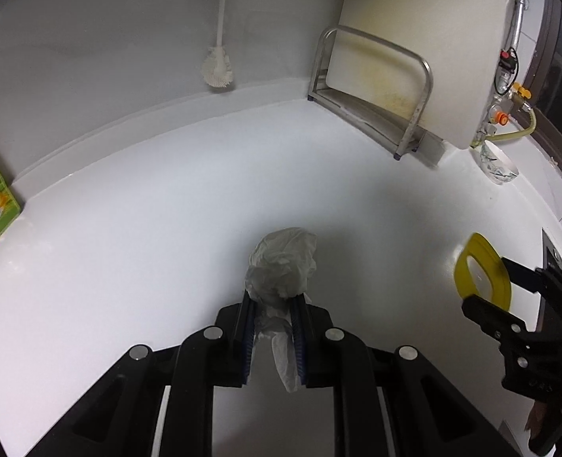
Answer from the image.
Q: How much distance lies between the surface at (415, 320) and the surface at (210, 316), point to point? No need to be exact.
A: Roughly 18 centimeters in a straight line.
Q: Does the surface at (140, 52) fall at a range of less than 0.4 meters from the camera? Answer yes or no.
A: Yes.
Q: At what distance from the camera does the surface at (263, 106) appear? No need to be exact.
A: About 39 centimeters from the camera.
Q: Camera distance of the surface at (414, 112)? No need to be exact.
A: Looks like 28 centimeters.
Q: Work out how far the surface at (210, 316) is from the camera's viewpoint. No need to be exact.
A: Close to 17 centimeters.
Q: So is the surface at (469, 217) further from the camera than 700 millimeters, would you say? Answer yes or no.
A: No.
